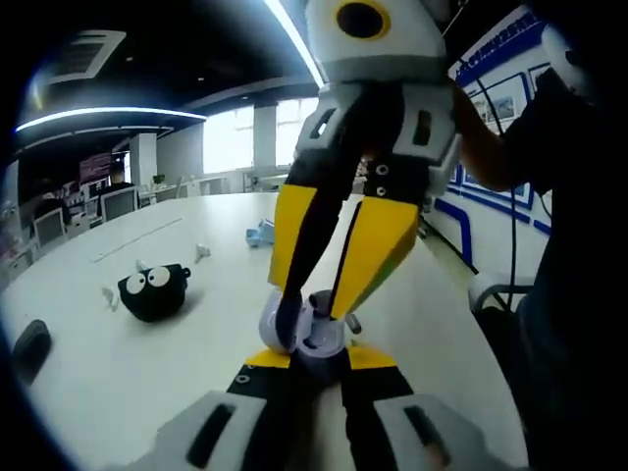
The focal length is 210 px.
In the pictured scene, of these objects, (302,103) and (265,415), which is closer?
(265,415)

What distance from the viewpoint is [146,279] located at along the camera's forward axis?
127mm

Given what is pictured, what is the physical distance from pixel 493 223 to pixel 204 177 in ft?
19.572

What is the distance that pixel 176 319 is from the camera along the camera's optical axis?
13.7 cm

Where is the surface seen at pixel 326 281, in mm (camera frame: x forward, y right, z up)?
(205, 7, -33)

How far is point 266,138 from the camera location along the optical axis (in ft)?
14.216

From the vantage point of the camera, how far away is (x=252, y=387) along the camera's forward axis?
6.6 cm

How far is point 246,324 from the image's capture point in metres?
0.144

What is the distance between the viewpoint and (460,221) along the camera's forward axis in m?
1.965

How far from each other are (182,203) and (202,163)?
5.159 m

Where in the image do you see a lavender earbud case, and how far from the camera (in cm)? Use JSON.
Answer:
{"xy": [315, 343], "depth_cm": 9.1}

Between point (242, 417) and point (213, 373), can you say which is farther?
point (213, 373)

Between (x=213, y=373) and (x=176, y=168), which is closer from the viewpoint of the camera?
(x=213, y=373)

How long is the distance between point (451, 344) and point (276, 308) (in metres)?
0.129

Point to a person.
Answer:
(574,255)

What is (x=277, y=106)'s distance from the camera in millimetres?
4043

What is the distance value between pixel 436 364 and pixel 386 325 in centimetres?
5.1

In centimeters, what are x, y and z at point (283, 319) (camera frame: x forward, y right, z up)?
(8.4, -1.5, -3.0)

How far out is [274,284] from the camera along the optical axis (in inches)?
3.32
